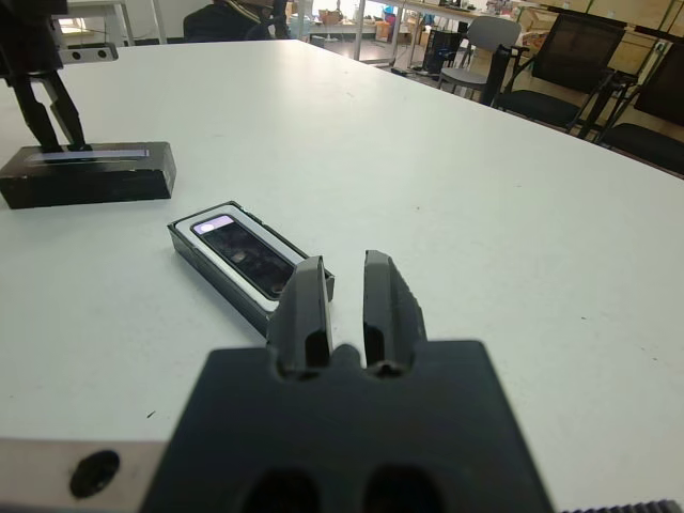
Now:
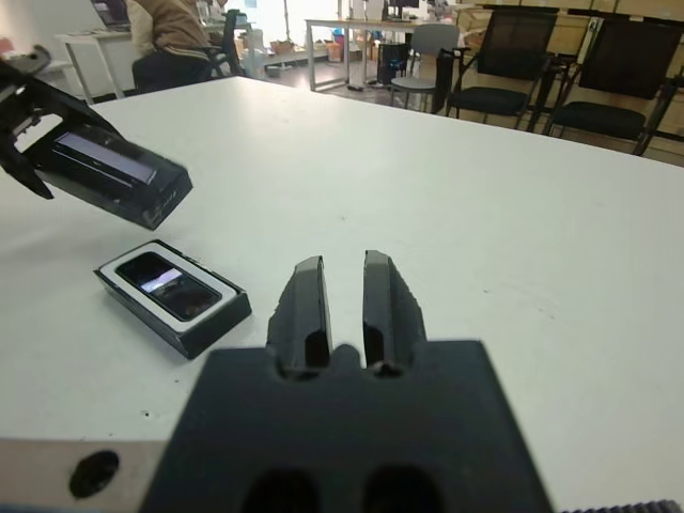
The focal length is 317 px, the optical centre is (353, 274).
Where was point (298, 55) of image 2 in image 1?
[346, 28]
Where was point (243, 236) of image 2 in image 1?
[315, 212]
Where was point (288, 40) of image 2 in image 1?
[337, 10]
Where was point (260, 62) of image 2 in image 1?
[306, 29]
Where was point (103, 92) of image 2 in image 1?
[146, 36]
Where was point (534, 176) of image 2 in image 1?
[618, 197]
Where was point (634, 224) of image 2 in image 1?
out of view
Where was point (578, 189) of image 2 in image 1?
[665, 220]
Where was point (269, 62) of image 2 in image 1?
[315, 31]
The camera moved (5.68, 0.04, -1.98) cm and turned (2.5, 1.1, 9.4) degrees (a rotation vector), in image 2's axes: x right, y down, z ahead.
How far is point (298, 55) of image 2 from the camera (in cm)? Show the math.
Same point in image 1: (346, 28)
Lens distortion: small
Without the rotation = (346, 28) rotated by (-2.5, -1.1, -9.4) degrees = (302, 54)
Disparity in x = 302 − 298 = 4 px, too small to triangulate
Estimated depth ≈ 378.5 cm
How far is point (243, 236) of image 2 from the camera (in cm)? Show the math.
Same point in image 1: (315, 212)
Lens distortion: small
Without the rotation = (315, 212) rotated by (-2.5, -1.1, -9.4) degrees = (301, 234)
Disparity in x = 301 − 243 = 58 px
Pixels from centre = 301 − 353 = -52 px
Depth = (focal length × move right − pixels from centre × move ahead) ÷ disparity = (317 × 5.68 − (-52) × (-1.98)) ÷ 58 = (1800.56 − 102.96) ÷ 58 = 1697.6 ÷ 58 = 29.3 cm
